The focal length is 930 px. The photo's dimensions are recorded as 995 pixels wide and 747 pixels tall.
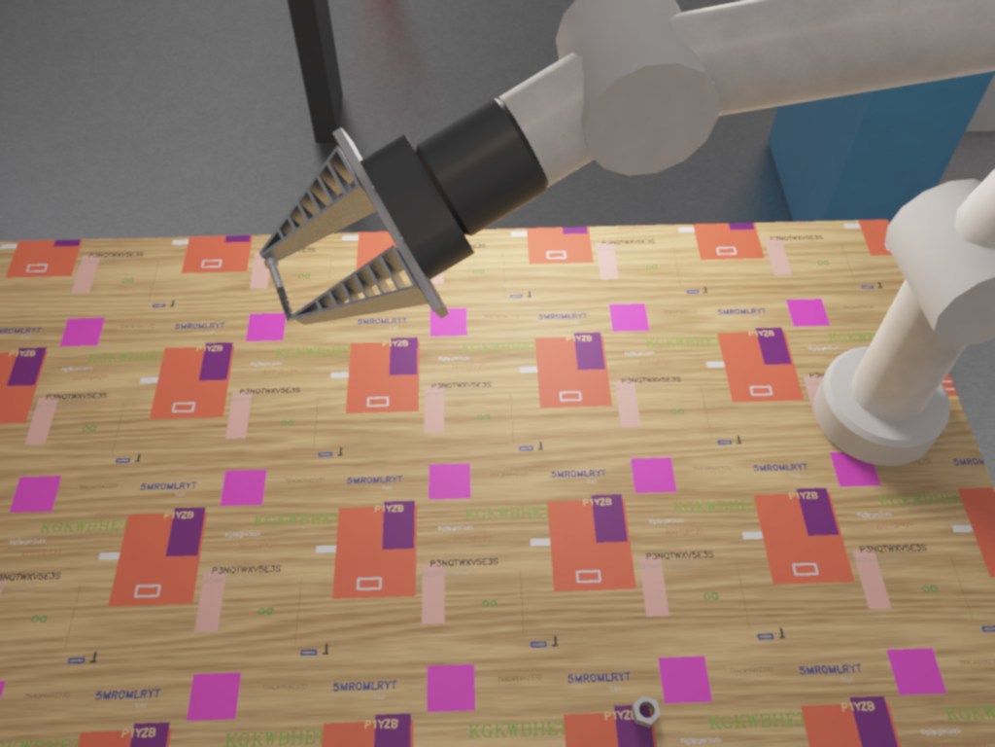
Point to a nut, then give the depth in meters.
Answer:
[649, 703], 0.605 meters

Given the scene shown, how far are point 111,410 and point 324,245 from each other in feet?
0.78

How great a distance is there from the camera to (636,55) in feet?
1.52

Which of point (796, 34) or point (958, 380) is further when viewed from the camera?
point (958, 380)

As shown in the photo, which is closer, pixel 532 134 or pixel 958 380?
pixel 532 134

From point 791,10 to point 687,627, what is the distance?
1.311 feet

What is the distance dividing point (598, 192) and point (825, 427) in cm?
154.5

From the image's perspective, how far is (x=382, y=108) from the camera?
7.799 feet

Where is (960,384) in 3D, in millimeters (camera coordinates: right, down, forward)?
(936, 23, 1871)

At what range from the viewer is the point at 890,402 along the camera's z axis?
2.240ft

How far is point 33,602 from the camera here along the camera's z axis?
2.136ft

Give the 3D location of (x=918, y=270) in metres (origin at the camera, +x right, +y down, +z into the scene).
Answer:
(0.268, -0.065, 0.589)

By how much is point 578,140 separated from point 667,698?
36.7 centimetres

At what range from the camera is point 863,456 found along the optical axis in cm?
71.1

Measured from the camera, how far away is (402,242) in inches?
19.66

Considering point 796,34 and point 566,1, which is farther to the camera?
point 566,1

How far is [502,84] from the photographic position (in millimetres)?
2437

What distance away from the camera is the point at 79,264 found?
84.0cm
